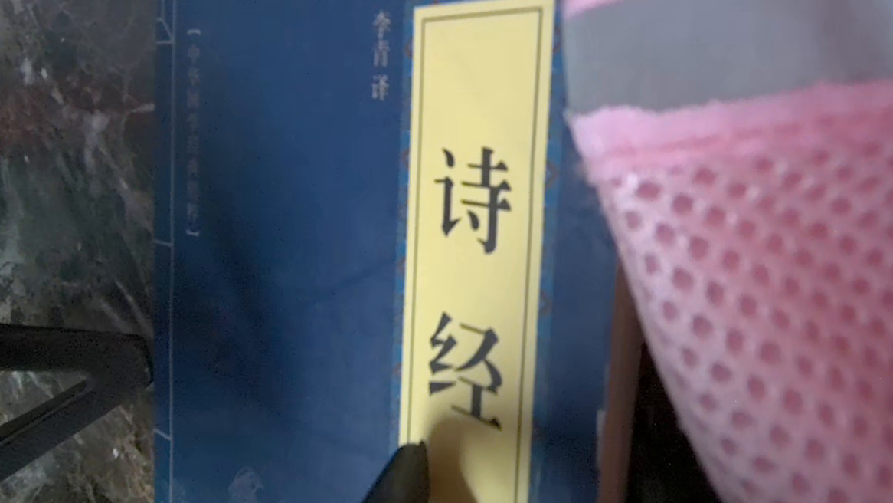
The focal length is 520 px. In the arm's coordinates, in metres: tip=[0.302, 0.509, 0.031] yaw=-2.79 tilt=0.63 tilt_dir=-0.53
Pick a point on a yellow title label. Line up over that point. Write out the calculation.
Yellow title label: pixel (478, 218)
Spot straight below the gripper: (517, 471)
Offset right in the image ~ -0.004 m
Offset up in the image ~ 0.044 m
Image right, in the arm's axes = (cos(yaw), sin(yaw)) = (cos(-2.79), sin(-2.79)) = (-0.939, -0.344)
Image up, in the arm's axes = (-sin(yaw), cos(yaw)) = (0.344, -0.939)
Move = offset right * image right + offset up * image up = -0.004 * (-0.939, -0.344) + 0.044 * (0.344, -0.939) = (0.019, -0.040) m
Goal = tip + move = (0.302, 0.509) + (0.019, -0.040) = (0.321, 0.469) m
Distance to move = sqrt(0.019**2 + (-0.040)**2) = 0.044 m
Lined up before moving (within 0.02 m)? 0.044 >= 0.02, so no
